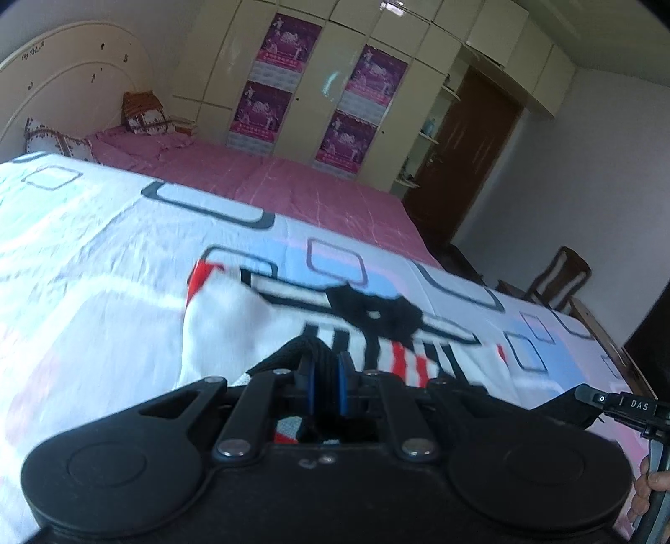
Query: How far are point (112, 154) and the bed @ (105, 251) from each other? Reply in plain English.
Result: The real-world distance between point (112, 154) and the bed @ (105, 251) is approximately 44.7 in.
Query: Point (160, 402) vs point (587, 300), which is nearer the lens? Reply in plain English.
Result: Comparing point (160, 402) with point (587, 300), the nearer to the camera is point (160, 402).
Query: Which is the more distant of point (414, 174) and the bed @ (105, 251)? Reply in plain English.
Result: Of point (414, 174) and the bed @ (105, 251), the camera is farther from point (414, 174).
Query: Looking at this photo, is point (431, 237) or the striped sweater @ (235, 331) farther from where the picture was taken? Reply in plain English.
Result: Of point (431, 237) and the striped sweater @ (235, 331), the more distant from the viewpoint is point (431, 237).
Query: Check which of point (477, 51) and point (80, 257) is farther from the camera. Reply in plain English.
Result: Between point (477, 51) and point (80, 257), the object deeper in the scene is point (477, 51).
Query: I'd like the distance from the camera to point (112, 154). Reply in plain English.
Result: The photo places point (112, 154) at a depth of 41.3 in.
